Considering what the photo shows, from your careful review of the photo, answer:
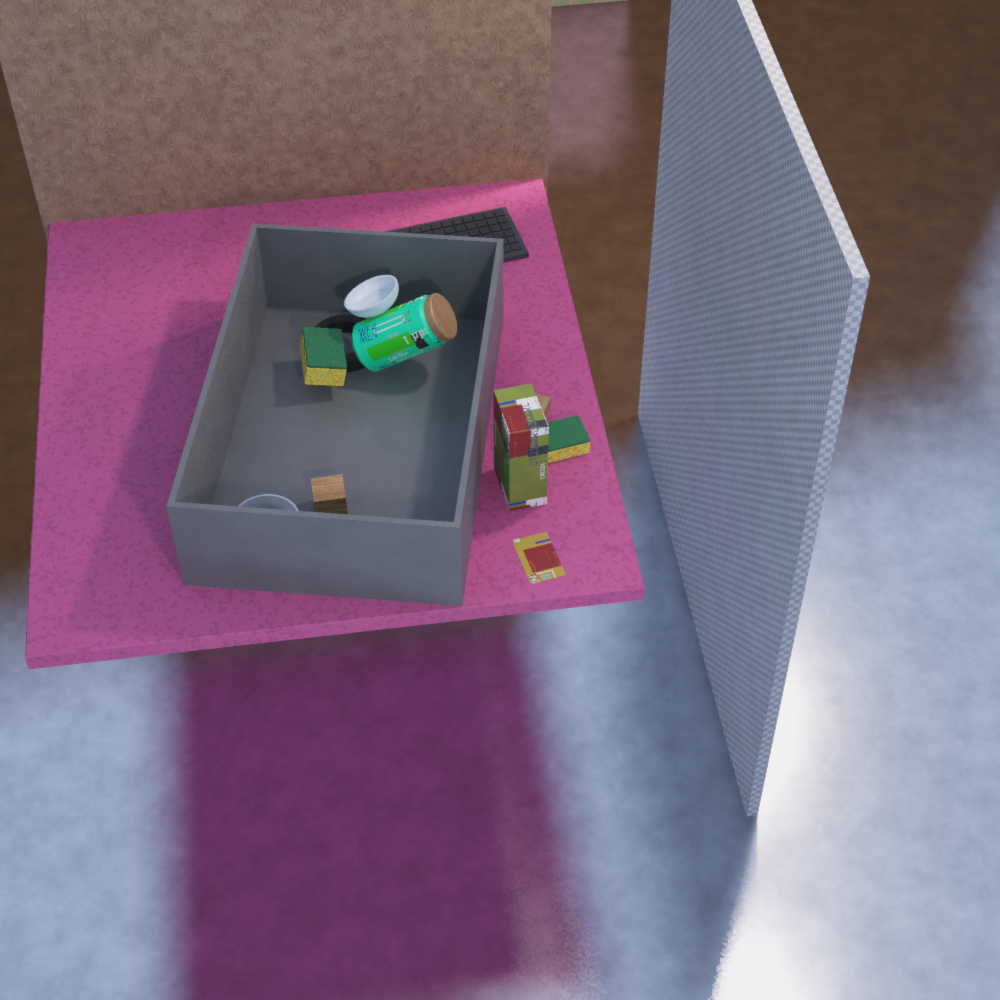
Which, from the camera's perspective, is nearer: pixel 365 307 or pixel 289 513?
pixel 289 513

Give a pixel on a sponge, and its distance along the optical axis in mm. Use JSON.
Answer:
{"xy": [567, 438], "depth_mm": 2585}

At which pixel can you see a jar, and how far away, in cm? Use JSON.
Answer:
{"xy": [404, 332], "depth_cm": 261.7}

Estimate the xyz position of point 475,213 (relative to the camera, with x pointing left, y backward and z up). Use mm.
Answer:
(43, -2966, 498)

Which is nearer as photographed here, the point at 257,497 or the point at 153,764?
the point at 257,497

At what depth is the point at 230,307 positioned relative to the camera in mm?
2576

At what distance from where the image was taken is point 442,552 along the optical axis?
232.7 cm

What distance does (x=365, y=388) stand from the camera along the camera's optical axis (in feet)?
8.85

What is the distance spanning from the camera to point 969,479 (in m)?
3.45

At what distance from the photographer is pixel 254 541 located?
7.707ft

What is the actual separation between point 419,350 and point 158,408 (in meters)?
0.42

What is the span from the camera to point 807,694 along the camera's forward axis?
3.10m

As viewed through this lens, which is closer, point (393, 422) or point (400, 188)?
point (393, 422)

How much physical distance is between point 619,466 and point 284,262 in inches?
38.99

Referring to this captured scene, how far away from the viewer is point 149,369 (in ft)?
8.96

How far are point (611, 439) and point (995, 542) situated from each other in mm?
791

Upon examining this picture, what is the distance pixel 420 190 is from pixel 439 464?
0.67 m

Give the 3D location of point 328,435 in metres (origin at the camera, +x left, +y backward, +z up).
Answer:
(0.264, -2.629, 0.099)

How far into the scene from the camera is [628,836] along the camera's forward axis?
2.91 metres
